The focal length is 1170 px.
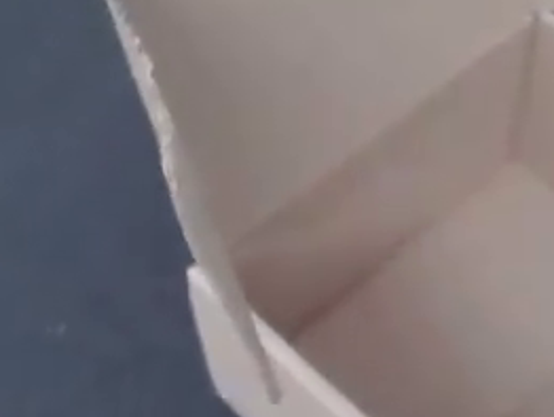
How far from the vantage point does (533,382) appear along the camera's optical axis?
441 millimetres

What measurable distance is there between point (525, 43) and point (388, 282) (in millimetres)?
111

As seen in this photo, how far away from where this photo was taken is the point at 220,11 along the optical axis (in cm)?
34.0

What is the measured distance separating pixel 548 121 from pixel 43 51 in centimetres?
24.8

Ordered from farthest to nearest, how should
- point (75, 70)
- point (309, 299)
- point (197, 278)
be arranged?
point (75, 70)
point (309, 299)
point (197, 278)

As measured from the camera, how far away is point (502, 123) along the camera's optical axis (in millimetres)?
476

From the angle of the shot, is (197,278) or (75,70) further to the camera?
(75,70)

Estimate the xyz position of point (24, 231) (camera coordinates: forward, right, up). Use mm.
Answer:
(498, -109, -10)

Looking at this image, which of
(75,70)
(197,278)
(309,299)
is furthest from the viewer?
(75,70)

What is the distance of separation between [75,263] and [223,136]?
149 mm

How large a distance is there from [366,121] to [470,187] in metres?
0.104

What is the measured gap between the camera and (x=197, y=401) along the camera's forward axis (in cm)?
44.6

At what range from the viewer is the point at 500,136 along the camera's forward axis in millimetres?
482

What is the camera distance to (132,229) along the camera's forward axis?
0.496 meters

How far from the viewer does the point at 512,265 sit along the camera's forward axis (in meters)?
0.473

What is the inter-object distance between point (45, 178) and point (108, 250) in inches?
2.03

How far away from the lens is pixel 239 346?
38.5 centimetres

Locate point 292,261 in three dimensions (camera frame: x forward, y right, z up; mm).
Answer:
(422, 6, -19)

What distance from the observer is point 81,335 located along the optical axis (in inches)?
18.33

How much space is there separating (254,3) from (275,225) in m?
0.086

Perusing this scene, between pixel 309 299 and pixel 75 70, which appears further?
pixel 75 70

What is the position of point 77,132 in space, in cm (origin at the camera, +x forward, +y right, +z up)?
(52.9, -9.1, 3.5)
